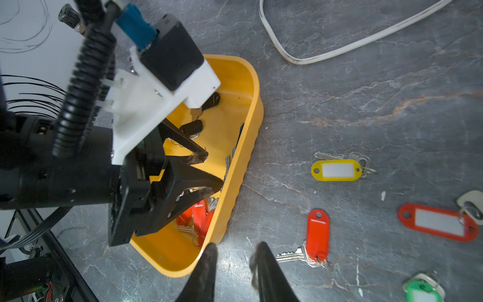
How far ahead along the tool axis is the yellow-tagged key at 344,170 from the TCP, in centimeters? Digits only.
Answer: 9.4
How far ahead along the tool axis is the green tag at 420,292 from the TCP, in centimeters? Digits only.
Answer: 1.7
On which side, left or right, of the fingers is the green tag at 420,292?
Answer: right
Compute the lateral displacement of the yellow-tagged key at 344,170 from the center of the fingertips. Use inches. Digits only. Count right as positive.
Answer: 4.6
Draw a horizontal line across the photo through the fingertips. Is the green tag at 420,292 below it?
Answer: yes
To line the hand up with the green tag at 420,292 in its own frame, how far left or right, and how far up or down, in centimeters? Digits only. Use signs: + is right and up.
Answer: (15.4, -7.6)
